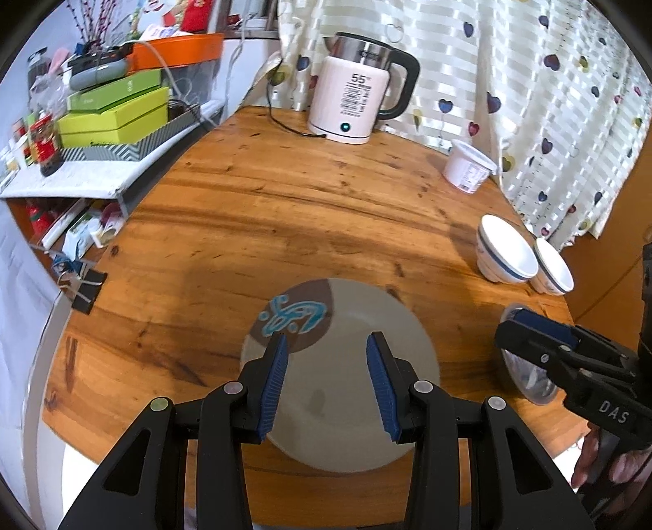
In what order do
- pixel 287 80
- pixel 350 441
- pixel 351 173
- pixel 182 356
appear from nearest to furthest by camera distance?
pixel 350 441 → pixel 182 356 → pixel 351 173 → pixel 287 80

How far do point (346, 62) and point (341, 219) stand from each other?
328 mm

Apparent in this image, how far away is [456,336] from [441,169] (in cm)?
45.5

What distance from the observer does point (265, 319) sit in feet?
0.567

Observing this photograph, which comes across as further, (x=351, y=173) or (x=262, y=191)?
(x=351, y=173)

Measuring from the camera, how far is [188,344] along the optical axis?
0.179 meters

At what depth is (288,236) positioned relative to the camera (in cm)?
27.7

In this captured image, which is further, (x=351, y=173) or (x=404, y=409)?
(x=351, y=173)

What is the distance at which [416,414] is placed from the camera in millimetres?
66

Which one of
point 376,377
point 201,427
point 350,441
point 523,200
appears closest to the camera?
point 201,427

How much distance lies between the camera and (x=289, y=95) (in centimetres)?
57.5

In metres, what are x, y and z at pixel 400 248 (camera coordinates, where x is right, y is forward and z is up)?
(0.093, 0.306, 0.020)

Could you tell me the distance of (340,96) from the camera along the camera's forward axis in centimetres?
41.2

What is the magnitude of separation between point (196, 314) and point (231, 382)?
141 millimetres

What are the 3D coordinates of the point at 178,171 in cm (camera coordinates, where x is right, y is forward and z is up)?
(-22.2, 31.8, 14.4)

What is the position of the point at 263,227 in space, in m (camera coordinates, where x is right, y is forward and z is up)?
(-0.070, 0.277, 0.042)

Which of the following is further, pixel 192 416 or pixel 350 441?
pixel 350 441

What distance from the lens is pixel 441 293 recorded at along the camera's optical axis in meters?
0.275

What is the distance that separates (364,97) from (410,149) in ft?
0.698

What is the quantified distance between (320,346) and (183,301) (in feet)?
0.422

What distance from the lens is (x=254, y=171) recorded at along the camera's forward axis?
348 mm

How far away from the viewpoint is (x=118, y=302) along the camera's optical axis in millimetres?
180

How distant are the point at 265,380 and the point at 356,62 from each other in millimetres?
522
